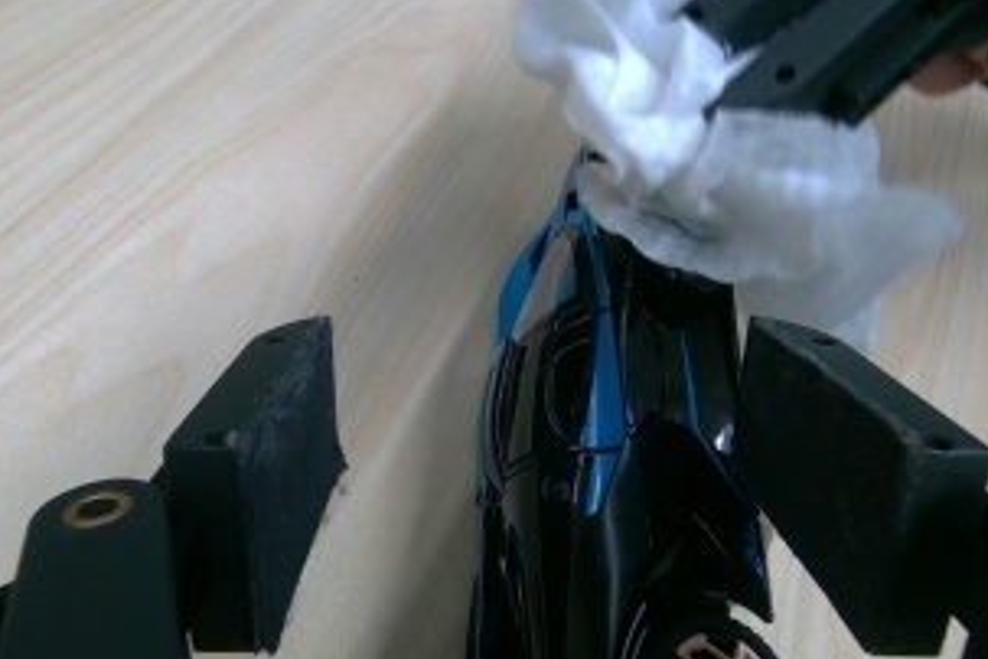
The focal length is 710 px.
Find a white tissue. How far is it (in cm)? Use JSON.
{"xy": [748, 197], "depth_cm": 10.1}
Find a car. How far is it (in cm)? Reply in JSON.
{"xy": [621, 566], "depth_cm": 8.9}
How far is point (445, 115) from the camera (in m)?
0.218
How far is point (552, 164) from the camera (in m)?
0.219
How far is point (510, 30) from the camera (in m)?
0.245
